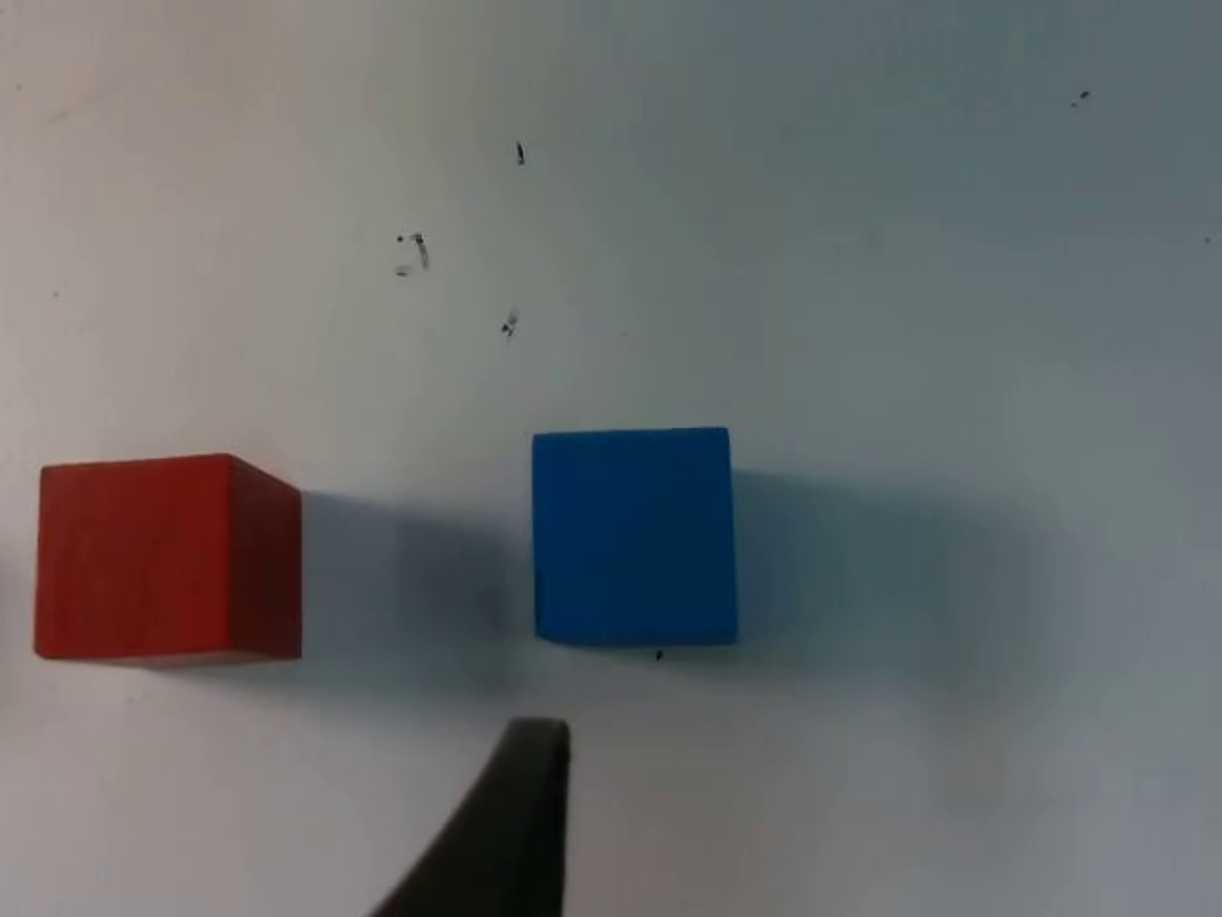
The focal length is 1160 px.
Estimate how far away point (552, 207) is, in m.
0.355
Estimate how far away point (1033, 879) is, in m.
0.305
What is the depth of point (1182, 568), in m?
0.317
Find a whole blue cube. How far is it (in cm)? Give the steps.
Position in the image: (634, 505)
Opposite edges: (631, 432), (636, 644)
Apparent size = √((636 - 631)² + (644 - 432)²) = 212 px
Actual size ≈ 5.2 cm
Distance = focal length · actual size / apparent size = 1160 · 5.2 / 212 = 28.5 cm
